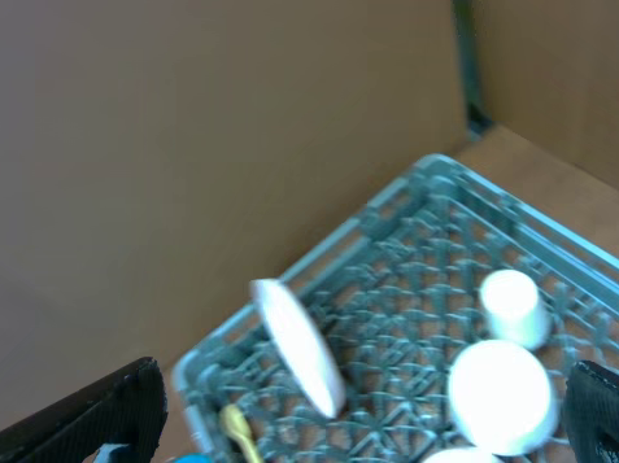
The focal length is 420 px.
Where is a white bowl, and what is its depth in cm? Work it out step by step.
Location: (501, 392)
Endpoints: (452, 410), (551, 385)
Apparent size = sqrt((551 - 452)^2 + (410 - 385)^2) = 102 px
Physical size ≈ 10.3 cm
Distance from the camera = focal length * physical size / apparent size = 420 * 10.3 / 102 = 42.4 cm
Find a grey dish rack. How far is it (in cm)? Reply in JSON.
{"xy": [386, 282], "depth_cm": 64.1}
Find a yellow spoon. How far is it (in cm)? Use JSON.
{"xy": [232, 422], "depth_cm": 55.7}
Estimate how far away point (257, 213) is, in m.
0.608
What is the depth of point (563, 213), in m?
0.635
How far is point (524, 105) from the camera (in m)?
0.695
